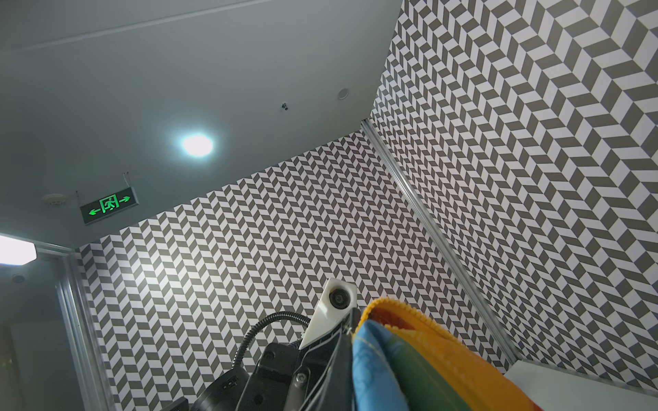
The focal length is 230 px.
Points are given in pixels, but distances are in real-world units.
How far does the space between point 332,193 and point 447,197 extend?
14.83 inches

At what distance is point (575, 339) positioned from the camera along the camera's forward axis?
563mm

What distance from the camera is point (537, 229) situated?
0.518m

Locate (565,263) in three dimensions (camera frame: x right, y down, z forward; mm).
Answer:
(471, 95, 500)

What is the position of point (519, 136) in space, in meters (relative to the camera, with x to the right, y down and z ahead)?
(0.339, -0.153, 0.461)

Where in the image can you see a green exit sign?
[108, 204]

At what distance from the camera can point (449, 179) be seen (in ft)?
2.232

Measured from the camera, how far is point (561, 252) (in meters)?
0.498

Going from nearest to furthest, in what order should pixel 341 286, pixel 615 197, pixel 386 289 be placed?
pixel 341 286, pixel 615 197, pixel 386 289

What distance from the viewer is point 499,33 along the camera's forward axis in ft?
1.340

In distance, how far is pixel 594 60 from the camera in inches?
12.87

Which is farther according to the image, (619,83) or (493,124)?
(493,124)

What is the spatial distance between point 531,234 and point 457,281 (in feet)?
1.041

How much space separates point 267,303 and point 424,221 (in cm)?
58.1

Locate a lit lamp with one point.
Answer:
(197, 145)

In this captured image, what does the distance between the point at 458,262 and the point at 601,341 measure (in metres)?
0.366

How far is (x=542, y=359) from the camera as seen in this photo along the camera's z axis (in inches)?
26.92

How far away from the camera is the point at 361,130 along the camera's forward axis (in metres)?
0.891

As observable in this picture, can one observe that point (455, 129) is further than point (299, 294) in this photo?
No
